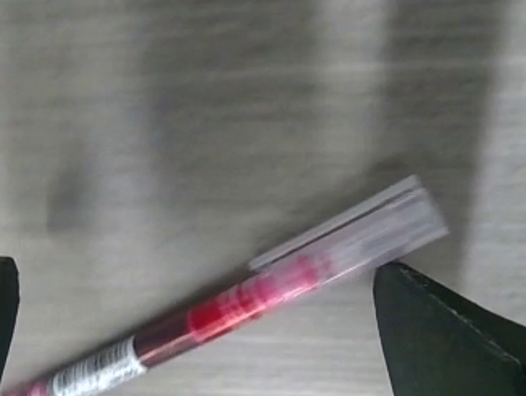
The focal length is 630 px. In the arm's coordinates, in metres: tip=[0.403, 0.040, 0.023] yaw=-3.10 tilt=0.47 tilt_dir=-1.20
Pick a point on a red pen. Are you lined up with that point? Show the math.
Red pen: at (392, 223)
Where the gripper would land: (198, 257)
Gap right in the picture ≈ 0.045 m
Gap up in the picture ≈ 0.013 m
Picture right, in the arm's axes = (cos(yaw), sin(yaw)) = (cos(-3.10), sin(-3.10)) = (-0.999, -0.042)
Picture up, in the arm's axes = (-sin(yaw), cos(yaw)) = (0.042, -0.999)
Move = gap right · picture right + gap up · picture up = 0.045 · (-0.999, -0.042) + 0.013 · (0.042, -0.999) = (-0.044, -0.015) m
Target = tip + move = (0.403, 0.040) + (-0.044, -0.015) = (0.359, 0.025) m
Length of the move = √((-0.044)² + (-0.015)²) = 0.046 m
Lined up (within 0.02 m)? 0.046 ≥ 0.02, so no
